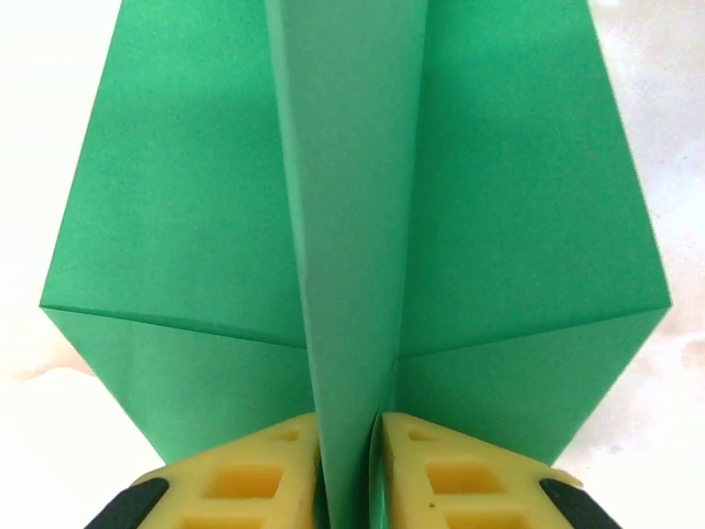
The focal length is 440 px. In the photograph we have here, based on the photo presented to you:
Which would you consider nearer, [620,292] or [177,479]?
[177,479]

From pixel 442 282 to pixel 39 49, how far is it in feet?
0.329

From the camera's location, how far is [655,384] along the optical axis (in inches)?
3.97

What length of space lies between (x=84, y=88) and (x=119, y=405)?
7.3 cm

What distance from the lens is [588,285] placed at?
9.1 cm

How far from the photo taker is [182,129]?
0.313 feet

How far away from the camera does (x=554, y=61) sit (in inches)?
3.46

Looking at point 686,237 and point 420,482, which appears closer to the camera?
point 420,482

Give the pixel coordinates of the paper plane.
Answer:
(353,220)

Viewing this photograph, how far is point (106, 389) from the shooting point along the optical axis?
10.3cm

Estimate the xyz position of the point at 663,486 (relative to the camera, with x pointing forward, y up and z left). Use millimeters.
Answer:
(104, -53, -75)

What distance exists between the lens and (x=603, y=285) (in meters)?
0.091

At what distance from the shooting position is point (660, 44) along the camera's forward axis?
9.1 centimetres

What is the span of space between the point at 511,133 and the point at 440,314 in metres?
0.040

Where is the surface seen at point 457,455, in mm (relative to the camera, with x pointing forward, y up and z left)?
(70, -30, -17)

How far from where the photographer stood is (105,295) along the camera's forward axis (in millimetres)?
100

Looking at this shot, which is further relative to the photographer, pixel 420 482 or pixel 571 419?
pixel 571 419

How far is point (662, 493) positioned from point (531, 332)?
0.057m
